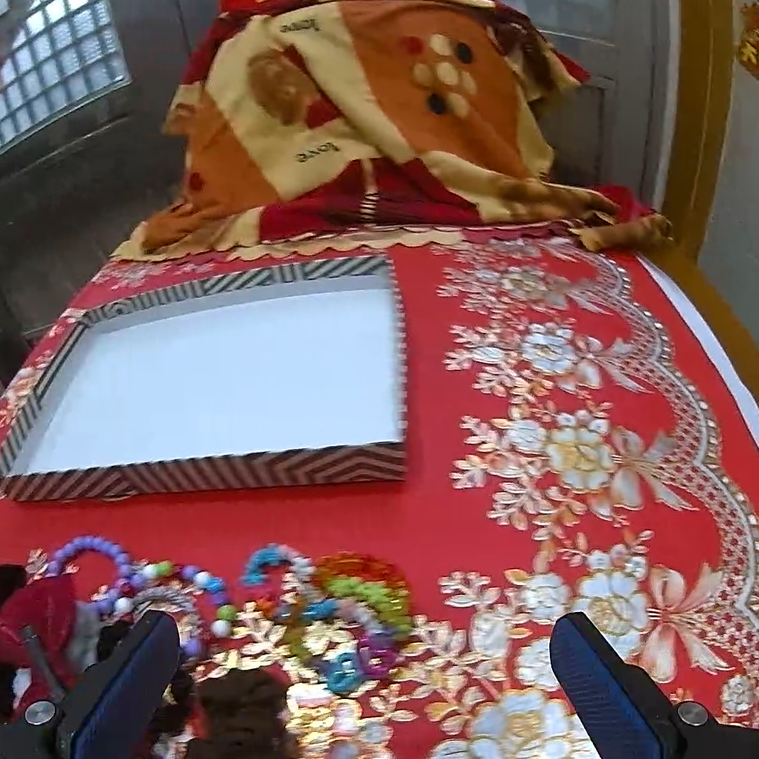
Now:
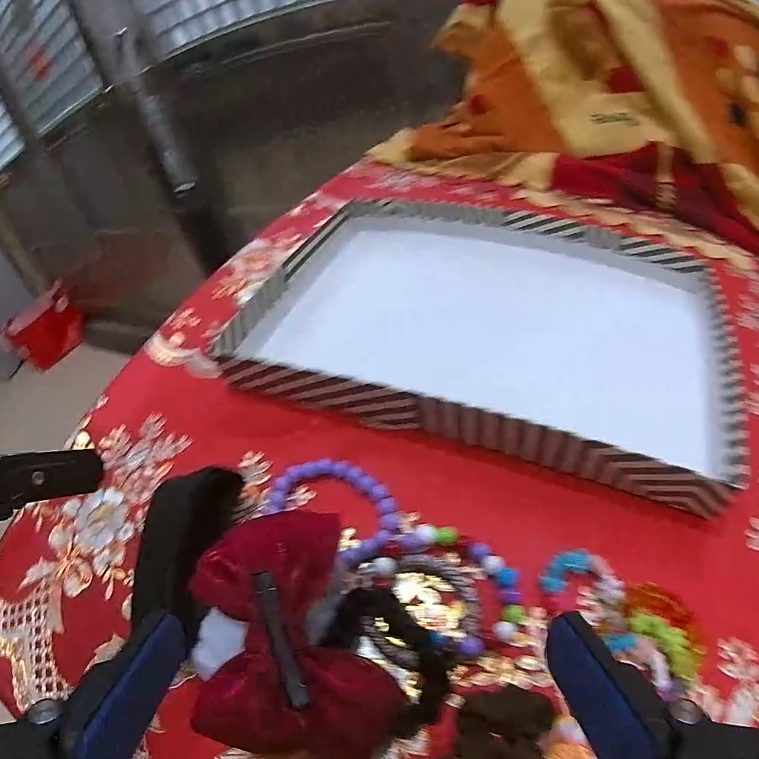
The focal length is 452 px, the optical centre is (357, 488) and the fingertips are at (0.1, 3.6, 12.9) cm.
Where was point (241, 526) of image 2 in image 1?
[9, 599]
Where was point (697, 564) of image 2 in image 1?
[390, 521]
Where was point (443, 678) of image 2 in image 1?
[186, 679]
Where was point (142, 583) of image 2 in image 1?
out of view
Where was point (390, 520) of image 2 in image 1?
[124, 570]
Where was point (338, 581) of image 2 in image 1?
[92, 625]
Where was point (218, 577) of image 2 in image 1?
[4, 639]
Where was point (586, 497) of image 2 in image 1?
[277, 501]
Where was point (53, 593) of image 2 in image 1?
out of view
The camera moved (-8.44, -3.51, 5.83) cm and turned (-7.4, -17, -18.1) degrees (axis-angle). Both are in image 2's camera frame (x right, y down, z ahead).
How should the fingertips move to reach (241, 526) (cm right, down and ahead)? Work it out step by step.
Match in image 1: (9, 599)
Lens distortion: noticeable, but triangulation still works here
Without the rotation = (9, 599) rotated by (7.4, 17, 18.1) degrees = (182, 451)
Disparity in y = 451 - 526 = -75 px
Pixels from centre = 451 - 488 = -37 px
Depth = (focal length · move down - pixels from centre · move ahead) / disparity = (452 · (-3.51) - (-37) · 5.83) / (-75) = (-1586.52 - (-215.71)) / (-75) = -1370.81 / (-75) = 18.3 cm
Right of the camera = (x - centre x) · depth / focal length = (241 - 357) · 18.3 / 452 = -4.7 cm
Down from the camera = (y - centre y) · depth / focal length = (526 - 488) · 18.3 / 452 = 1.5 cm
From the fingertips = (right, down, depth) - fingertips = (-4.7, 1.5, 18.3) - (0.1, 3.6, 12.9) = (-4.8, -2.1, 5.4) cm
Would closing now pinch that exact spot? no
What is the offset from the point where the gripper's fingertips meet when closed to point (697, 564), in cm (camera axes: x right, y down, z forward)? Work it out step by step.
Match in image 1: (390, 521)
Lens distortion: too large to triangulate
Depth by eye ≈ 18.5 cm
Right of the camera ≈ 17.8 cm
Down from the camera ≈ 3.9 cm
From the fingertips = (right, down, depth) - fingertips = (17.8, 3.9, 18.5) - (0.1, 3.6, 12.9) = (17.7, 0.3, 5.6) cm
Would closing now pinch that exact spot? no
